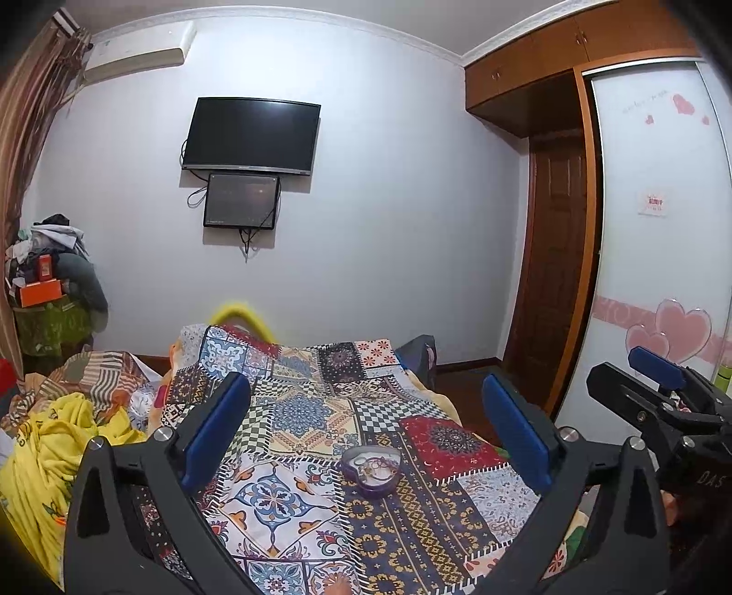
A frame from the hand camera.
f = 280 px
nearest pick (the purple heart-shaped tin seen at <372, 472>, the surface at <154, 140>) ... The purple heart-shaped tin seen at <372, 472>
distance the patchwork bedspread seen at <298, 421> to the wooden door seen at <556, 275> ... 2.0 m
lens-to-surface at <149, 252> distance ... 1.2 m
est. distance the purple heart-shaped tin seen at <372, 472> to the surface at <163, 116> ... 1.9 m
